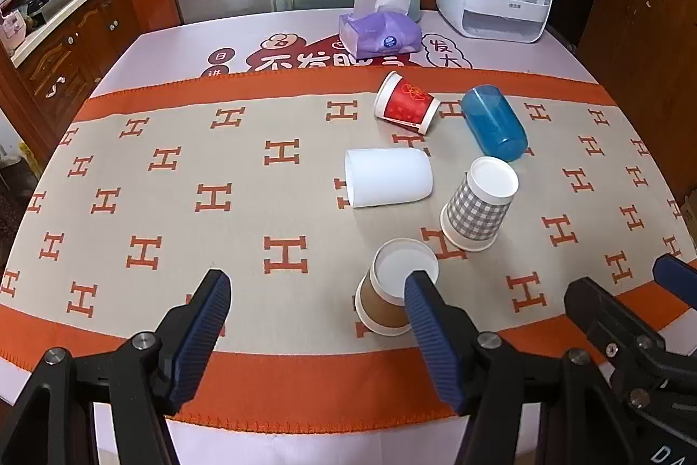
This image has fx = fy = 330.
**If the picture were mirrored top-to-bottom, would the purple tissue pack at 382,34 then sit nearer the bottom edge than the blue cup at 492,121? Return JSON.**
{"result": "yes"}

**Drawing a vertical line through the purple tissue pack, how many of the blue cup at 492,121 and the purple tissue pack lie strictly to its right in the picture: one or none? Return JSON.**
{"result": "one"}

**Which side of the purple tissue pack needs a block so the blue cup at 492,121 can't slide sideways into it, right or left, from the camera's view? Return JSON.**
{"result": "right"}

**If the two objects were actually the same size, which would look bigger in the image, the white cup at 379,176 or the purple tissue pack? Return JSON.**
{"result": "the white cup"}

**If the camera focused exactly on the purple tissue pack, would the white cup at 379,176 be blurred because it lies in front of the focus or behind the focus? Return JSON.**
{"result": "in front of the focus"}

